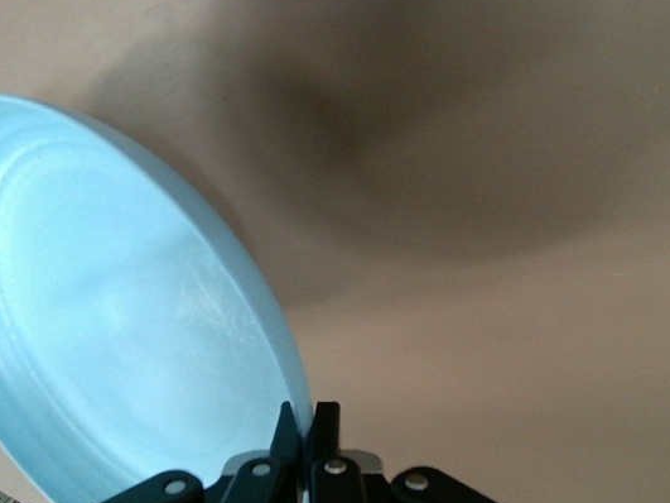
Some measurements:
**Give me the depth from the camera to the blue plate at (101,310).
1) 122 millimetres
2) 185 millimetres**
2

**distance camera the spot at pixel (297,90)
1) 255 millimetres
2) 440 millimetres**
1

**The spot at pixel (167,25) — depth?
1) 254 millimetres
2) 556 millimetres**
1

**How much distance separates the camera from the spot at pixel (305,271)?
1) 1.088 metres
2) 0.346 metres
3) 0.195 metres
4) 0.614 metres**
2

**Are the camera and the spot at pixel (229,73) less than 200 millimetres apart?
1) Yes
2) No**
2

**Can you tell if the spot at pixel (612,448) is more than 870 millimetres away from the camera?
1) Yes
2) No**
2

